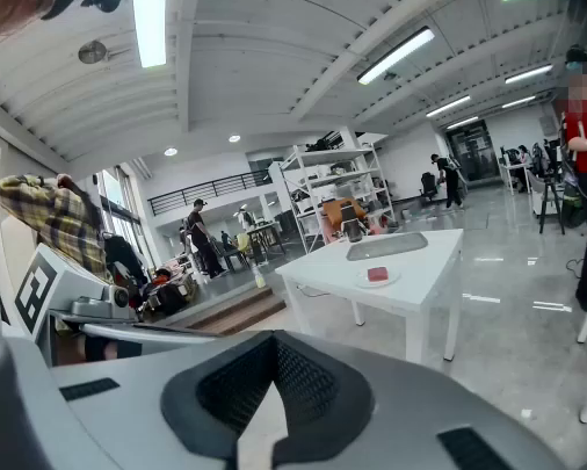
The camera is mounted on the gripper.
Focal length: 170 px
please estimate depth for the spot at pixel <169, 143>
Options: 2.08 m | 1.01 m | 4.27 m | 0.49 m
2.08 m
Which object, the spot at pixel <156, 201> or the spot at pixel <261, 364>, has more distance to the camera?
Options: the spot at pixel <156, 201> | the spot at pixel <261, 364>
the spot at pixel <156, 201>
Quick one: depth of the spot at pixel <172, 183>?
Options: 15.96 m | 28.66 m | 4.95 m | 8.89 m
4.95 m
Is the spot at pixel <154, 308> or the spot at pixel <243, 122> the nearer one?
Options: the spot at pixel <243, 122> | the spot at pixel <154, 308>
the spot at pixel <154, 308>
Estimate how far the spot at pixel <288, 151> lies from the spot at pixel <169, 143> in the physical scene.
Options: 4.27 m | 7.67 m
4.27 m
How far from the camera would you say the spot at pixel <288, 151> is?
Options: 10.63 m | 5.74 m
5.74 m
